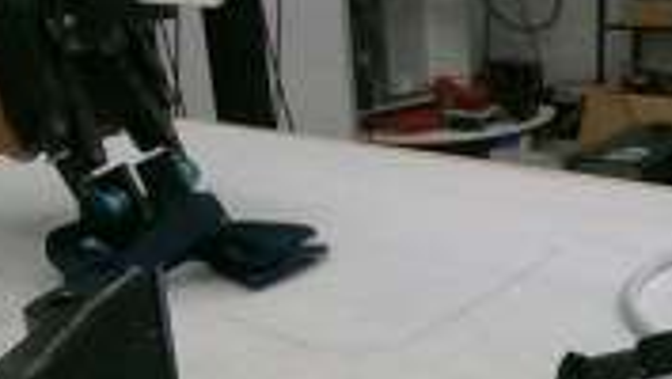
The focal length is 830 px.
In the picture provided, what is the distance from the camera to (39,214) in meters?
0.505

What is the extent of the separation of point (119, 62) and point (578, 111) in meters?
2.980

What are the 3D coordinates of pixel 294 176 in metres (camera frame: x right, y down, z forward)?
(-0.024, -0.008, 0.539)

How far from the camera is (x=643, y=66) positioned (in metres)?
3.162

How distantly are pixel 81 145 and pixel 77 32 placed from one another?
0.053 m

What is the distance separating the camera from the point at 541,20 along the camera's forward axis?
3.592 meters

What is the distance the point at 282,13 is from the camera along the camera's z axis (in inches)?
100.74

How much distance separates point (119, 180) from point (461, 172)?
208mm

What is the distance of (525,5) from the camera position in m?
3.605

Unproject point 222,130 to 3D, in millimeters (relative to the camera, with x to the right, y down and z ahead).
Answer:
(-88, -46, 694)

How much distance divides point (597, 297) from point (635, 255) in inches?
2.04

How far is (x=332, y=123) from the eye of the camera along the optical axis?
9.065 feet

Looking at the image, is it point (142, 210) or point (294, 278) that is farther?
point (142, 210)

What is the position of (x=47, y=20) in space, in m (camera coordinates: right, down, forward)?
(-0.124, -0.073, 0.397)

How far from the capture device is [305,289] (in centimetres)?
35.5

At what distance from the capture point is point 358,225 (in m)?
0.432

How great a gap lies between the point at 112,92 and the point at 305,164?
6.31 inches

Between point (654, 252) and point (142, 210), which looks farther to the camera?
point (142, 210)

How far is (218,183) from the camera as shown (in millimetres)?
540

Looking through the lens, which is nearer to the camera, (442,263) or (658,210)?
(442,263)

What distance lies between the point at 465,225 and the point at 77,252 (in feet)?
0.602
